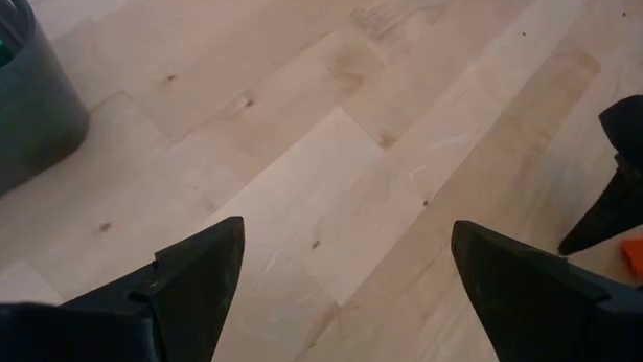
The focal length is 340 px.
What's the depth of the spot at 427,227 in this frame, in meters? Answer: ~0.232 m
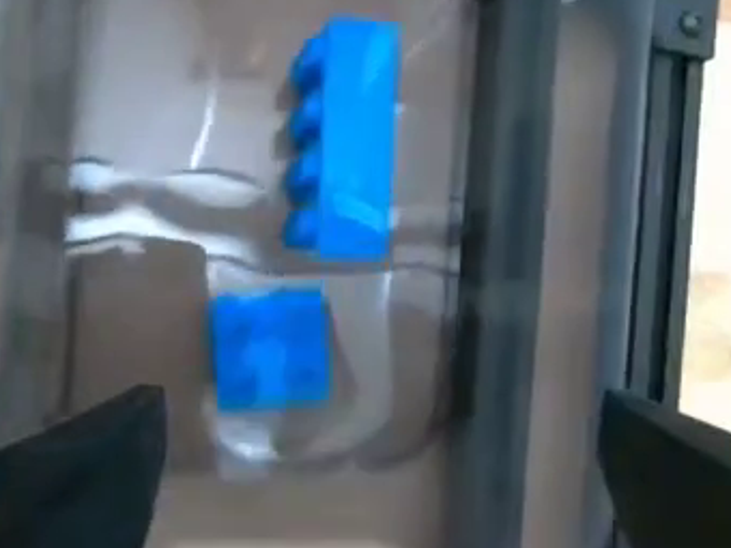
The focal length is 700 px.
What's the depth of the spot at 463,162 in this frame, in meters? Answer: ~0.233 m
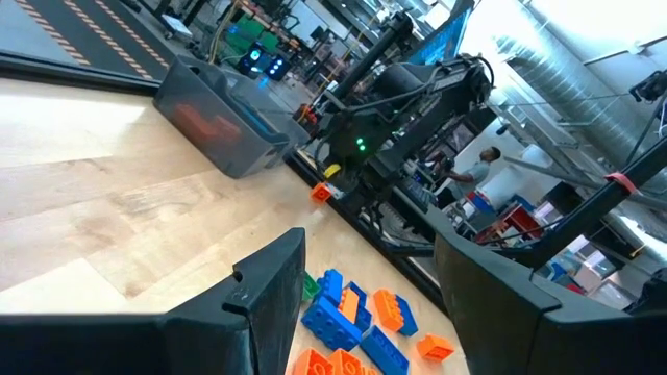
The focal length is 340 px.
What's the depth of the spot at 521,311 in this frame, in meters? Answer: ~0.062 m
